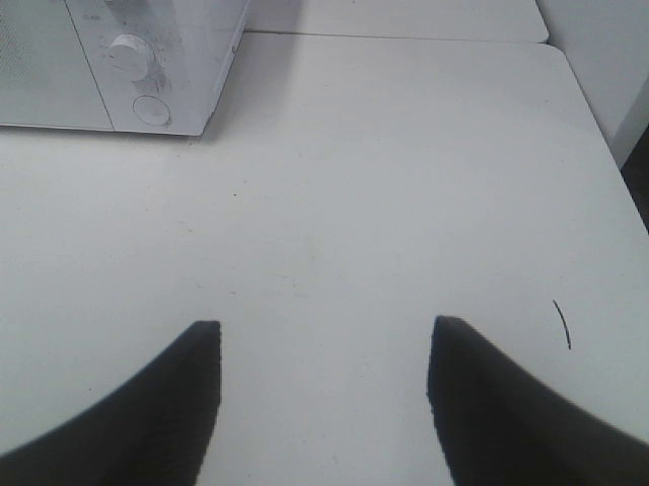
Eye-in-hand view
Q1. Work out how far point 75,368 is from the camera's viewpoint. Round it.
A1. 0.37 m.

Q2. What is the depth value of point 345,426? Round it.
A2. 0.35 m.

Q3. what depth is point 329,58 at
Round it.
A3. 0.66 m.

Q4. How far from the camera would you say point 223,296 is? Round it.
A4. 0.41 m.

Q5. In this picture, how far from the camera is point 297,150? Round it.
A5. 0.54 m.

